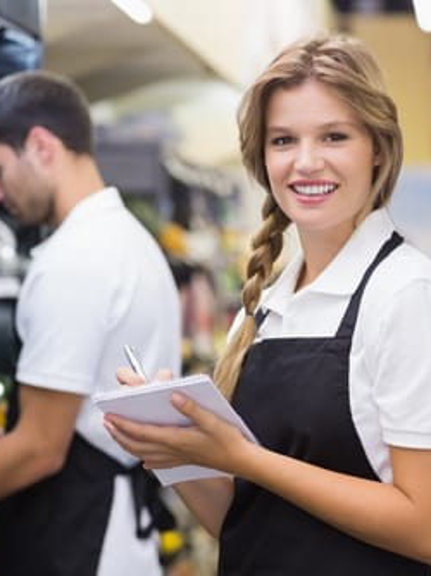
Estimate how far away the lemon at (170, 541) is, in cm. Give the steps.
Edges: (171, 530), (171, 556)
Actual size: about 9.0 cm
Size in the image = 556 - 530 = 26 px
Focal length: about 1380 px
Distance = focal length * actual size / size in the image = 1380 * 9.0 / 26 = 477.7 cm
